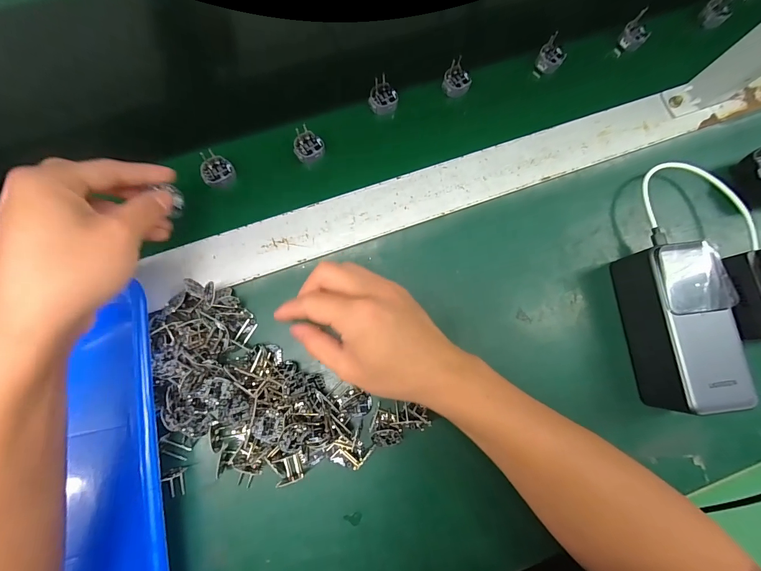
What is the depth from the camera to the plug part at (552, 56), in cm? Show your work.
Edge pixels: (557, 30), (536, 76)
Actual size across the view ≈ 5.3 cm
Size in pixels = √((557 − 536)² + (76 − 30)²) = 51 px
Focal length ≈ 350 px
Depth = focal length × actual size / size in pixels = 350 × 5.3 / 51 = 36.4 cm
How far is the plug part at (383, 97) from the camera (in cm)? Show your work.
Edge pixels: (383, 73), (383, 115)
Actual size across the view ≈ 4.2 cm
Size in pixels = 115 − 73 = 42 px
Depth = focal length × actual size / size in pixels = 350 × 4.2 / 42 = 35.0 cm
